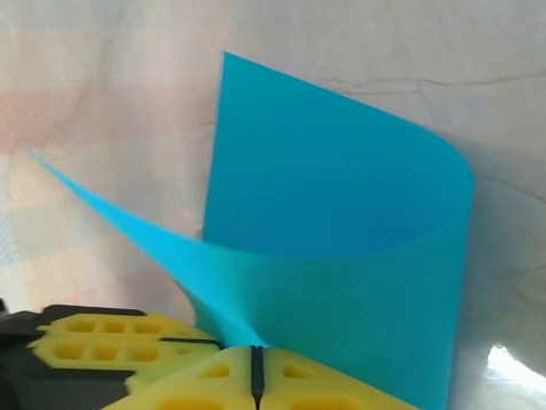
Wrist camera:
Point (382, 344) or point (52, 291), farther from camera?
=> point (52, 291)
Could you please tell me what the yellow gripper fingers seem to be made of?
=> Plastic
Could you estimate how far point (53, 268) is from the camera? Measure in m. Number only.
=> 0.309
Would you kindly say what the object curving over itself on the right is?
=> It looks like a blue sheet of paper or thin card.
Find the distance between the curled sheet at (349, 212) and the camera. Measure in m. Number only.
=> 0.110
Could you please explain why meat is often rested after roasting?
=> Resting lets the juices settle back into the meat so that it stays moist when carved.
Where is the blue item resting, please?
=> On the pale, marbled surface
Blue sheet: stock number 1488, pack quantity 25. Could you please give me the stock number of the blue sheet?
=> 1488
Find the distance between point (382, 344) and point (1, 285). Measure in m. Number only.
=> 0.497
